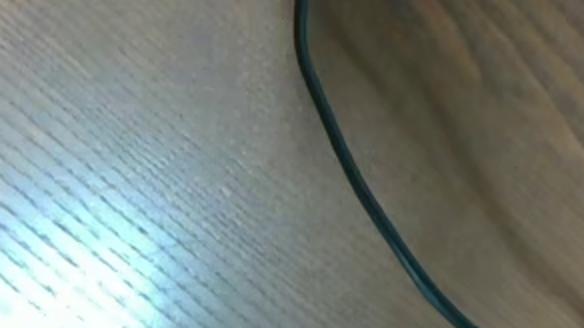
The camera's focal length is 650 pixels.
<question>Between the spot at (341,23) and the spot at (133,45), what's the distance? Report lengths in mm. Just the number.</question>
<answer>78</answer>
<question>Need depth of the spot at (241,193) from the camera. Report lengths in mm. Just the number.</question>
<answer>256</answer>
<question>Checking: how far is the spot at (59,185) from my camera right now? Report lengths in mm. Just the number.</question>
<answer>253</answer>
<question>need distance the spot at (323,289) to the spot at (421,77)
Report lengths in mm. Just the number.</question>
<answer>93</answer>
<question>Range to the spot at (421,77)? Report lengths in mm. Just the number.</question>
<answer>255</answer>
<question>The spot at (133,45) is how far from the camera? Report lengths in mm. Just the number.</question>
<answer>249</answer>
